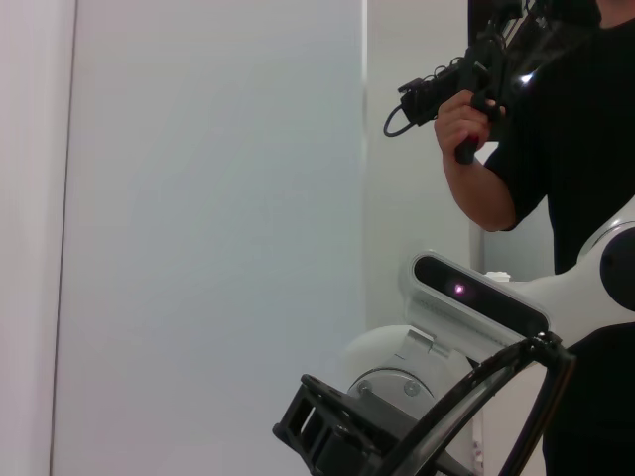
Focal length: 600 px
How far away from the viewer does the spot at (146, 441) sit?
76.2 cm.
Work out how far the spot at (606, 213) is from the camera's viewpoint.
84.2 cm.
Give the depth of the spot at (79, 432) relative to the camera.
77.3 cm.
